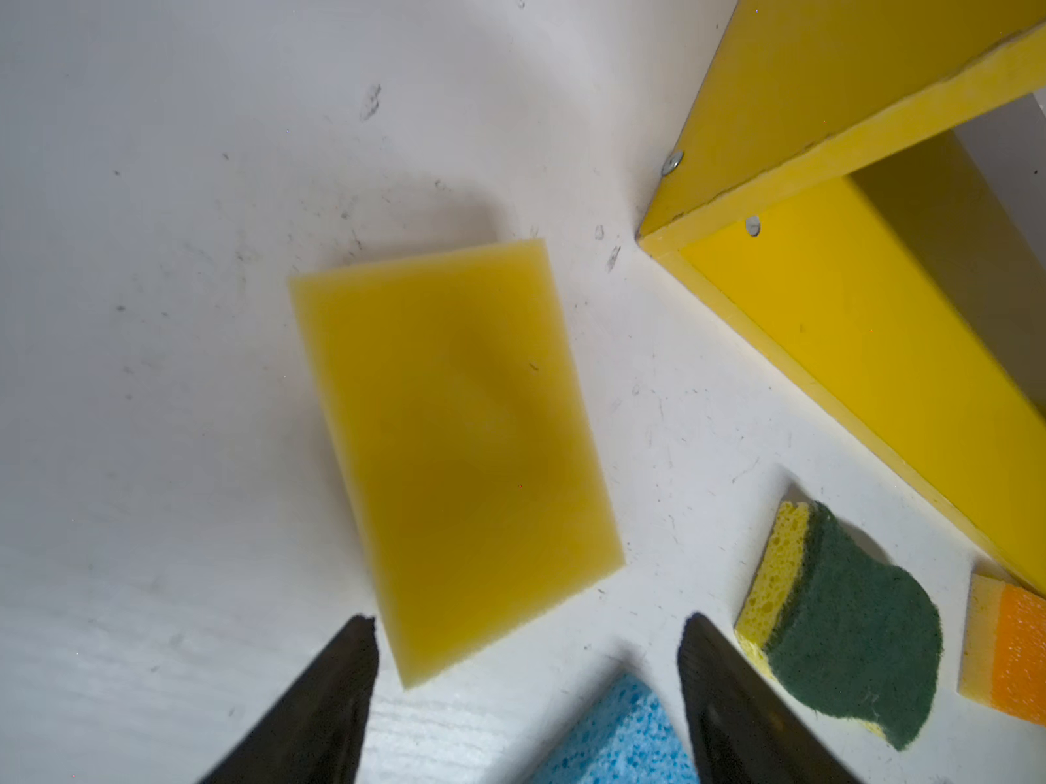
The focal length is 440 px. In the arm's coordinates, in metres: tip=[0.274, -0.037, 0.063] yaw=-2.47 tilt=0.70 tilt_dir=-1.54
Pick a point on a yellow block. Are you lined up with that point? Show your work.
Yellow block: pixel (455, 447)
Spot straight below the gripper: (450, 560)
Error right in the picture ≈ -0.007 m
Error up in the picture ≈ 0.036 m
Picture right, in the arm's axes = (cos(yaw), sin(yaw)) = (cos(-2.47), sin(-2.47)) = (-0.783, -0.622)
Picture up, in the arm's axes = (-sin(yaw), cos(yaw)) = (0.622, -0.783)
Move = error right * picture right + error up * picture up = -0.007 * (-0.783, -0.622) + 0.036 * (0.622, -0.783) = (0.028, -0.024) m
New position = tip + move = (0.274, -0.037) + (0.028, -0.024) = (0.302, -0.061) m
Distance to move = sqrt(0.028^2 + (-0.024)^2) = 0.037 m
Lined up (within 0.02 m)? 0.037 >= 0.02, so no
